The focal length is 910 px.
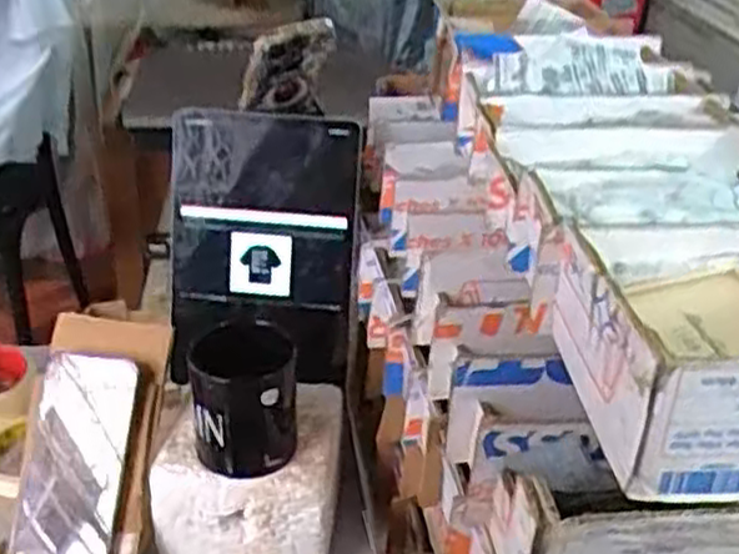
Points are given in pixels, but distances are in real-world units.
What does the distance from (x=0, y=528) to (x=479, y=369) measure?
536mm

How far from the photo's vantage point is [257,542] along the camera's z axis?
0.75 metres

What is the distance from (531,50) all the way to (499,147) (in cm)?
17.5

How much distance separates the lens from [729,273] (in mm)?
497

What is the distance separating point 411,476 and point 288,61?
0.39m

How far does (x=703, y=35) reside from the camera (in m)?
1.35

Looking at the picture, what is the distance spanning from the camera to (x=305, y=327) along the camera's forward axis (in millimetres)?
836

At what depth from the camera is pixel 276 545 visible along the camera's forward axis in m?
0.75

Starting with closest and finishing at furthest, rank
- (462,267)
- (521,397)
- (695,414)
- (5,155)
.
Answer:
(695,414) < (521,397) < (462,267) < (5,155)

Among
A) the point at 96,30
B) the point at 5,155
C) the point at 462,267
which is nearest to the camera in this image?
the point at 462,267

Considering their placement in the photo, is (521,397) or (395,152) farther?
(395,152)

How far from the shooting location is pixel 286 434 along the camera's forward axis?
77.3 cm

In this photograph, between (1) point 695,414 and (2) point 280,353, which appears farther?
(2) point 280,353

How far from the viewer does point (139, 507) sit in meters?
0.75

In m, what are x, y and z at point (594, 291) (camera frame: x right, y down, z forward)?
(0.107, 0.007, 0.434)

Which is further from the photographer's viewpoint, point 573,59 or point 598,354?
point 573,59

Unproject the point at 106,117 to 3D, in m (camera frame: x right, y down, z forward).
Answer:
(-0.598, -0.362, 2.067)

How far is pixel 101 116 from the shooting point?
2078 mm

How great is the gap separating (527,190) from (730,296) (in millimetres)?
129

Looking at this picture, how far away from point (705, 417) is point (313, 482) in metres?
0.40

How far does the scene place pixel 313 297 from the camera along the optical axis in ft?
2.75

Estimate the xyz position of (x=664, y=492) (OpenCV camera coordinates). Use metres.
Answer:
(0.133, 0.097, 0.410)
